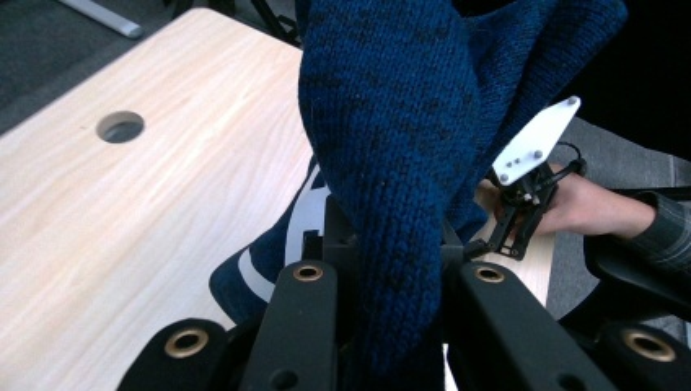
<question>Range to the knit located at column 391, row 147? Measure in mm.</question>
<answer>79mm.</answer>
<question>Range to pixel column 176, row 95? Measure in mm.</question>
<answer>445mm.</answer>
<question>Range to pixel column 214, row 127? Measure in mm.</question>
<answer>428mm.</answer>
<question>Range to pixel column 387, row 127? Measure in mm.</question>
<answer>80mm.</answer>
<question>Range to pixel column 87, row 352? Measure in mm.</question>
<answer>286mm.</answer>
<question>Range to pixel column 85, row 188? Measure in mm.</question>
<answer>360mm.</answer>
